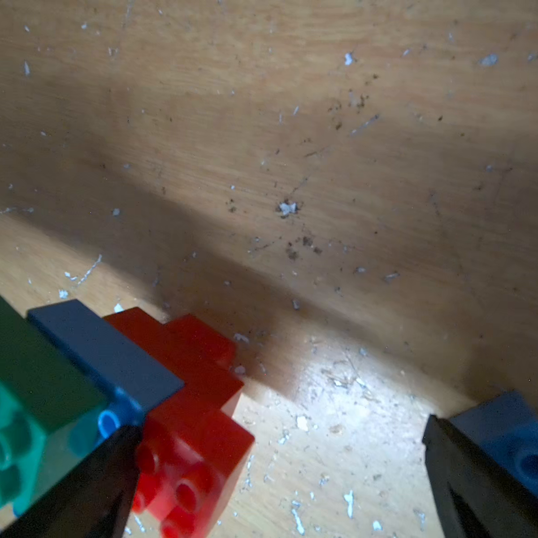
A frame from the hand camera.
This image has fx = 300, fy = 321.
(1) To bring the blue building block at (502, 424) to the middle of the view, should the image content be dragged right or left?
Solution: left
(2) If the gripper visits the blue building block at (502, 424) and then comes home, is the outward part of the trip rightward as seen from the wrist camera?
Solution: yes
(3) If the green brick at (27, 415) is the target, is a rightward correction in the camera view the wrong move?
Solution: yes
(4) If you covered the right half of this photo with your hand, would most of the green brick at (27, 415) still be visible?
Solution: yes
